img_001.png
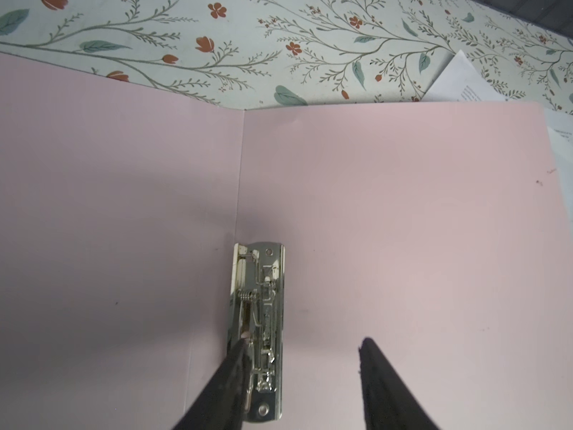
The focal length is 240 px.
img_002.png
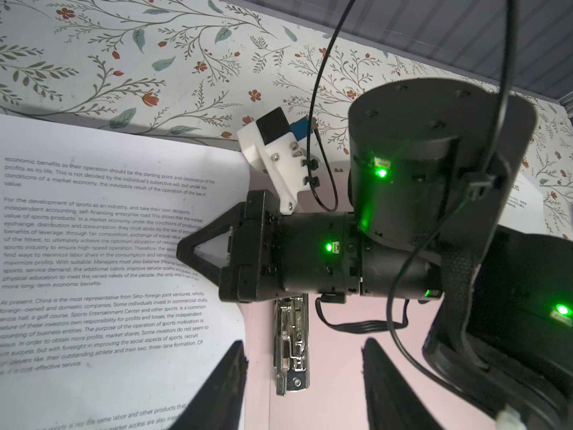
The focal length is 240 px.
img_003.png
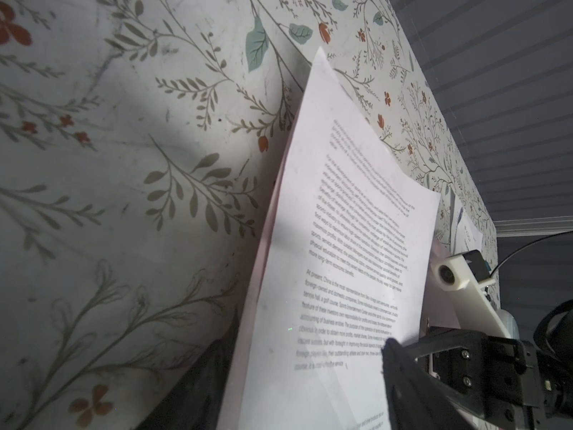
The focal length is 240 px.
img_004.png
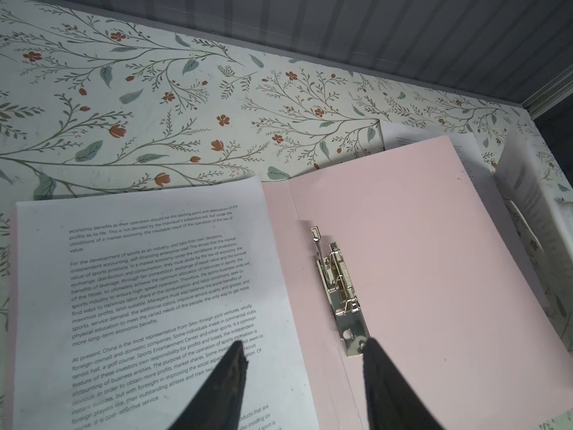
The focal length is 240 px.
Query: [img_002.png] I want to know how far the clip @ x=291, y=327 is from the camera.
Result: Approximately 22.7 centimeters.
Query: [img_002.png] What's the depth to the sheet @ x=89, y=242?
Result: It's about 22.3 centimeters away.
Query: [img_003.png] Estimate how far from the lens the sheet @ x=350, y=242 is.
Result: It's roughly 18.5 centimeters from the lens.
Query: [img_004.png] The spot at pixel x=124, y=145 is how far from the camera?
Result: Looks like 28.2 centimeters.
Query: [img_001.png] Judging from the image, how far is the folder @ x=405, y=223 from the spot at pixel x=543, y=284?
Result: About 14.1 centimeters apart.
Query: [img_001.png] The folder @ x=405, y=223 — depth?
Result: Approximately 19.1 centimeters.
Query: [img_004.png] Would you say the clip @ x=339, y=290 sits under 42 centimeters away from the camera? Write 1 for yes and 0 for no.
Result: 1
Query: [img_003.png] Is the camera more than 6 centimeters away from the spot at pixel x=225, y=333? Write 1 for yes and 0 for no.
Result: 1
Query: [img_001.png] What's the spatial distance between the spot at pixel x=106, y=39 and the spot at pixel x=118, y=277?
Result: I get 16.9 centimeters.
